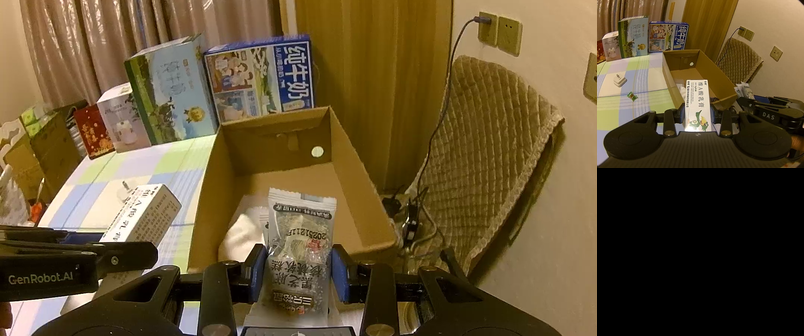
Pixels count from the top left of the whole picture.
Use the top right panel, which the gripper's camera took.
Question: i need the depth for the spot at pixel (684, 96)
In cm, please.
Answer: 34.5 cm.

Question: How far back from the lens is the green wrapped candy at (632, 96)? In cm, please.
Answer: 34.2 cm.

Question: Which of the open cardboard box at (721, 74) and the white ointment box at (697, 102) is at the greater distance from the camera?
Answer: The open cardboard box.

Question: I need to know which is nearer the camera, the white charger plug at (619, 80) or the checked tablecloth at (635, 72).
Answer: The white charger plug.

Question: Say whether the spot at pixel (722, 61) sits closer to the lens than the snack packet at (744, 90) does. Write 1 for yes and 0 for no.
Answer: 0

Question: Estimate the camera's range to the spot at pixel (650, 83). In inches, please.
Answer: 17.2 in.

